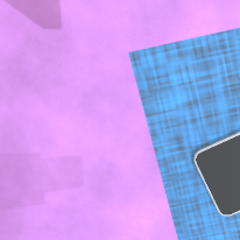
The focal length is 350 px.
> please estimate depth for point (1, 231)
407 millimetres
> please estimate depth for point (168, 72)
344 millimetres
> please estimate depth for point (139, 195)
367 millimetres
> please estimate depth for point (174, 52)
340 millimetres
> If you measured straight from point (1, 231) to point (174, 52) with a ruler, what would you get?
259 millimetres
